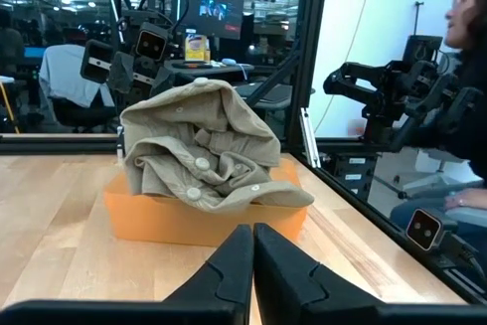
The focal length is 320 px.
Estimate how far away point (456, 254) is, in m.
0.39
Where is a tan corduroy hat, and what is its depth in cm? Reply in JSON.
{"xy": [202, 144], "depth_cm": 42.4}
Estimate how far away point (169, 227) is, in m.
0.42
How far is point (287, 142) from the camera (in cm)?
82.5
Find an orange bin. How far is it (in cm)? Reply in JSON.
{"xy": [153, 219], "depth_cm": 41.3}
